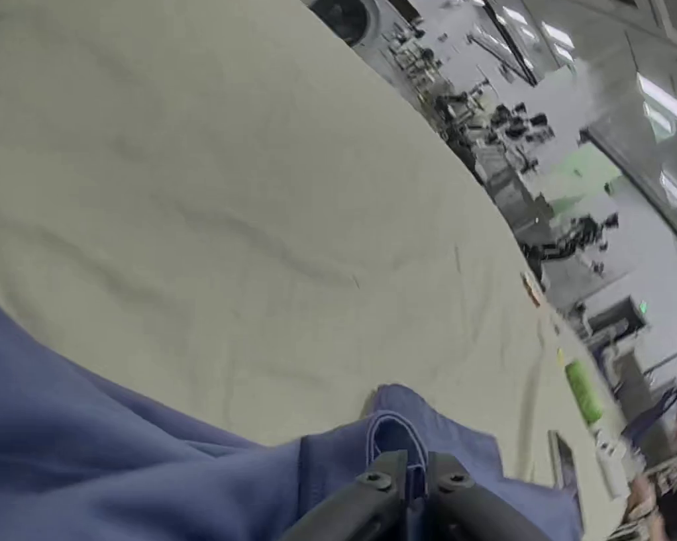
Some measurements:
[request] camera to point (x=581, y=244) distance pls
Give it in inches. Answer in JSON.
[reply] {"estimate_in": 158.3}
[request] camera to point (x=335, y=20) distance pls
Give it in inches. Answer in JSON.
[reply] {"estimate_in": 72.1}
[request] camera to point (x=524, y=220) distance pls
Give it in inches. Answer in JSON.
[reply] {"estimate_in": 214.0}
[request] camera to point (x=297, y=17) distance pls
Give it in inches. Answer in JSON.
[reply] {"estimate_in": 25.3}
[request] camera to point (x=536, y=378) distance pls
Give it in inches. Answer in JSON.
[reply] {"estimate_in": 20.0}
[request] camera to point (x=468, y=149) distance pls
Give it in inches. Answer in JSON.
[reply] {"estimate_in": 190.1}
